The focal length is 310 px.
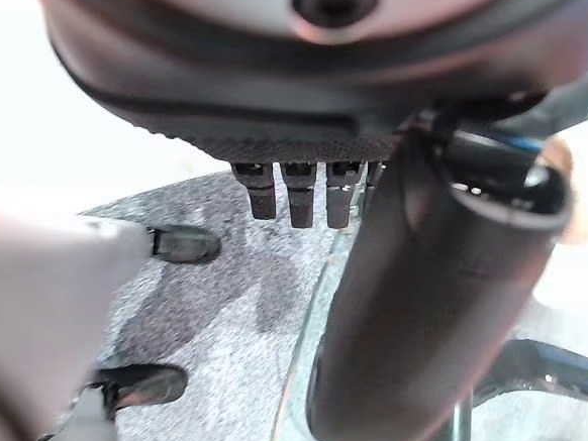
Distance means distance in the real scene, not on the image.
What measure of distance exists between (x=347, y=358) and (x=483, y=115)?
65 mm

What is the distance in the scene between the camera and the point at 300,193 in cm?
14.8

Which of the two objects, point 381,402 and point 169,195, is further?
point 169,195

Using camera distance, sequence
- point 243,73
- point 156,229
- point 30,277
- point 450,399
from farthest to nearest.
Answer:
1. point 156,229
2. point 30,277
3. point 450,399
4. point 243,73

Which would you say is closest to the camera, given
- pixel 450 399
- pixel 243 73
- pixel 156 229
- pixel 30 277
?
pixel 243 73

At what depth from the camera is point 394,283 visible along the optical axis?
2.44 inches

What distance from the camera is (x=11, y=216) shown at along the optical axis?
166 millimetres

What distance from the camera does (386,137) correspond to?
0.205 feet

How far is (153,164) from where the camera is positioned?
0.602m

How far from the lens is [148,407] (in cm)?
57.0

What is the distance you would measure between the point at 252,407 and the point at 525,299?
2.276ft

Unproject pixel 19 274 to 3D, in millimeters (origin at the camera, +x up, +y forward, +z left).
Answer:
(-28, 159, 138)

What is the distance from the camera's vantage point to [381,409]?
3.29 inches

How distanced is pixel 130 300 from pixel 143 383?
0.491 feet

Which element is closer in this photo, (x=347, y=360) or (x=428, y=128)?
(x=428, y=128)

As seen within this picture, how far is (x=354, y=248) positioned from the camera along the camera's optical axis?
76 millimetres

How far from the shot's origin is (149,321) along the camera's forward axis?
1.909 ft

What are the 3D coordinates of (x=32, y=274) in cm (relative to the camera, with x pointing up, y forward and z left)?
(-2.9, 16.8, 13.9)

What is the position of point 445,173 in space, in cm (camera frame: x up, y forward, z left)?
(0.8, 5.2, -2.6)

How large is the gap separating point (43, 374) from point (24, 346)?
2.7 cm

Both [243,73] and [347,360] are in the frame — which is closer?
[243,73]

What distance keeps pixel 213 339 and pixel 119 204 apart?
31.4 centimetres

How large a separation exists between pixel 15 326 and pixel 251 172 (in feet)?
0.480
